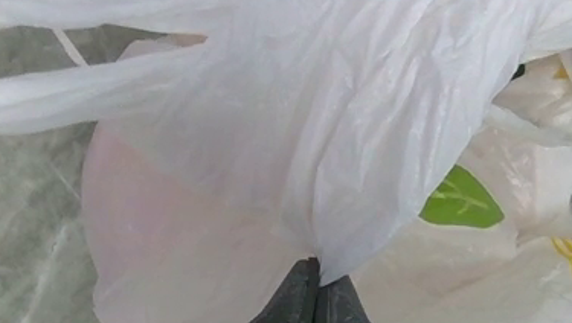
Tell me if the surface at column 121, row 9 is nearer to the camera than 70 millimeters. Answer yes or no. No.
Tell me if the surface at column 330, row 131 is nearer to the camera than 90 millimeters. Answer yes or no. No.
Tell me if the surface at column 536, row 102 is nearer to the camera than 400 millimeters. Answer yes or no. Yes.
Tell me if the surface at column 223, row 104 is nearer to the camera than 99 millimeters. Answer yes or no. No.
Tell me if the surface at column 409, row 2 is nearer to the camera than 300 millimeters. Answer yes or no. Yes.
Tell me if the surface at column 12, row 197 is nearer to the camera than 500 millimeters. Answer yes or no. Yes.
